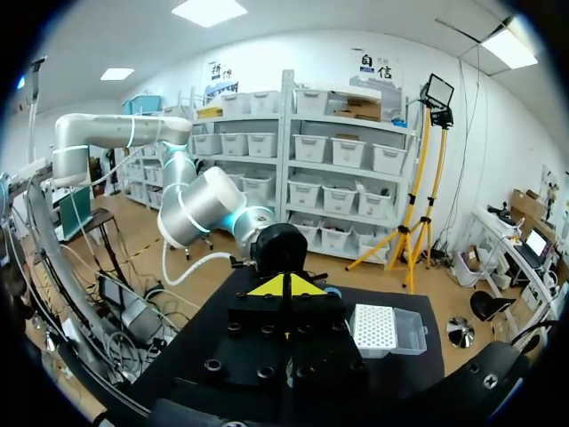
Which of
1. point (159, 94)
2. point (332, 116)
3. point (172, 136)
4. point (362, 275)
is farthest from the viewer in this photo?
point (159, 94)

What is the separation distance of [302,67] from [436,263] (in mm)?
2833

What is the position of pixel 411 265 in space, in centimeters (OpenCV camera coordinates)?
(106.1, 49.9, 131.3)

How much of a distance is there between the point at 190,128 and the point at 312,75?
1.783m

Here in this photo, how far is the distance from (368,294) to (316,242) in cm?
139.4

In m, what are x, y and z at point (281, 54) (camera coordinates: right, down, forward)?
(-0.082, -1.840, 1.707)

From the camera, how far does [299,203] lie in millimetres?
1753

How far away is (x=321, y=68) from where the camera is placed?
1.652 metres

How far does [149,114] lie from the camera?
224.8cm

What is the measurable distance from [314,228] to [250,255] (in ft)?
4.979

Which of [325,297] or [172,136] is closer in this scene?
[325,297]

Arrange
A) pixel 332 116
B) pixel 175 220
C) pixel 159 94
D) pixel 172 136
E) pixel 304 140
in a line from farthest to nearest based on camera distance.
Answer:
pixel 159 94
pixel 304 140
pixel 332 116
pixel 172 136
pixel 175 220

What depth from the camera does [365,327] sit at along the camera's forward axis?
33.6cm

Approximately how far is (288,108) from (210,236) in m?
1.671

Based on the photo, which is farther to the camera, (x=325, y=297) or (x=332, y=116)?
(x=332, y=116)

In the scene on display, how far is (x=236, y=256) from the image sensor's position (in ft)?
6.018

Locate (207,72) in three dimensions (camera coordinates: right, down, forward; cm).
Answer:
(-117.9, -197.6, 203.3)

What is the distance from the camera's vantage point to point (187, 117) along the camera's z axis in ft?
6.451

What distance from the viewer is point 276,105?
62.20 inches

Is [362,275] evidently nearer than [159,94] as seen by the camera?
Yes

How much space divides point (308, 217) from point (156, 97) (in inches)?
128.90

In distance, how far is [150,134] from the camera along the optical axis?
42.9 centimetres

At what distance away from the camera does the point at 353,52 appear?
1.467 meters
